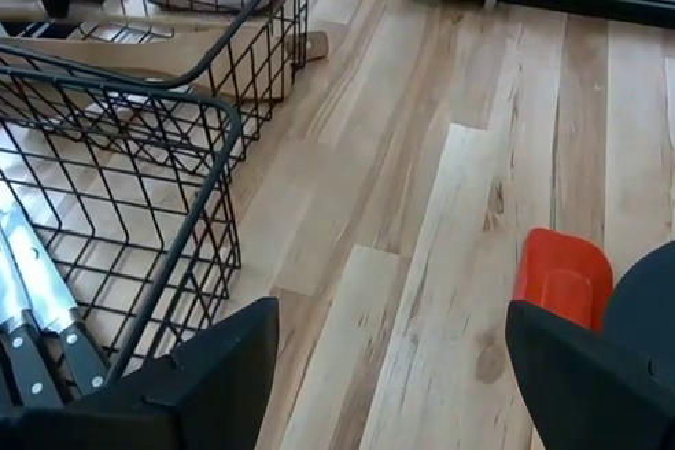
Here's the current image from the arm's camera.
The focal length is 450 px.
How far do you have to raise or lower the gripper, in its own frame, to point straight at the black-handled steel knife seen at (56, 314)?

down by 3.2 inches

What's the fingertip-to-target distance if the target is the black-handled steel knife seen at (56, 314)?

approximately 10.6 inches

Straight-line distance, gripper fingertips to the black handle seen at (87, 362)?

approximately 9.2 inches

